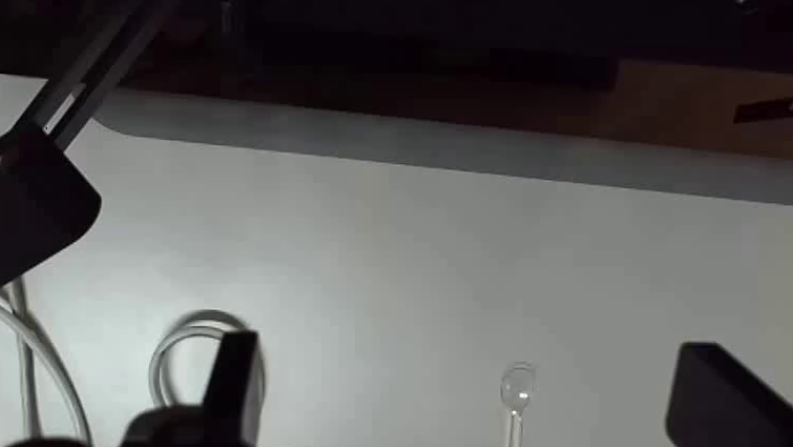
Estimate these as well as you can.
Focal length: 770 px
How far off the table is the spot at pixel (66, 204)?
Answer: It's 34.9 centimetres up.
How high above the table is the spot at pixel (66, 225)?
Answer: It's 35.1 centimetres up.
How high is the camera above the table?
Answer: The camera is at 58.3 centimetres.
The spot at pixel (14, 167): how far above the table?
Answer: Its height is 35.8 centimetres.
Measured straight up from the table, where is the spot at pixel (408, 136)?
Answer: It's 0.0 centimetres up.
